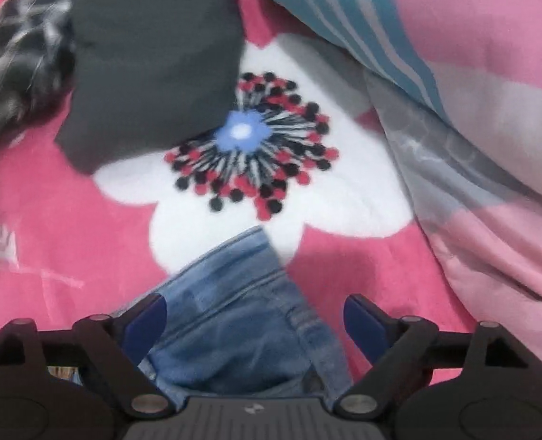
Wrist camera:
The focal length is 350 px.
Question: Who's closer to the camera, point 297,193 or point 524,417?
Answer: point 524,417

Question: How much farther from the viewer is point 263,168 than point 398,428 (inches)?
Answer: 7 inches

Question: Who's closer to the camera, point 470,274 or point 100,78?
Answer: point 470,274

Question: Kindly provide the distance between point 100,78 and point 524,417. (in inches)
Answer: 12 inches

